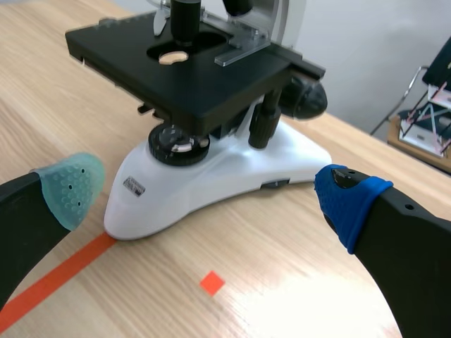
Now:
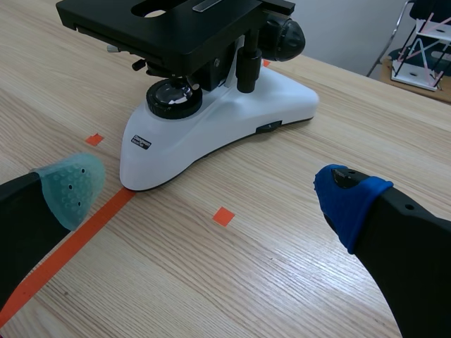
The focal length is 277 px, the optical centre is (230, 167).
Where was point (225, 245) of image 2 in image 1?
[209, 320]
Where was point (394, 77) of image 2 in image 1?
[402, 137]
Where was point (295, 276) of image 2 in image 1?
out of view
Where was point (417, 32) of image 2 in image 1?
[429, 97]
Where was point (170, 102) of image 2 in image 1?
[173, 148]
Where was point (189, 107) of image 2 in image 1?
[192, 157]
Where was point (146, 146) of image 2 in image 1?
[139, 193]
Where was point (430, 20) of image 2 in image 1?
[443, 88]
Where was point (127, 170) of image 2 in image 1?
[113, 215]
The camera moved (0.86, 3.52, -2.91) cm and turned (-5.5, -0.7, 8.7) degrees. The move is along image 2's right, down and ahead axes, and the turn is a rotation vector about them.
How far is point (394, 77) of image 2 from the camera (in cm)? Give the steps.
Same point in image 1: (402, 137)
Lens distortion: small
Corrected for the turn = (402, 137) rotated by (5.5, 0.7, -8.7) degrees = (401, 83)
Disparity in x = 401 - 394 = 7 px, too small to triangulate
Estimated depth: about 103.4 cm
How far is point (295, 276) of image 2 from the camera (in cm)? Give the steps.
Same point in image 1: out of view, so can't triangulate
Estimated depth: about 28.1 cm
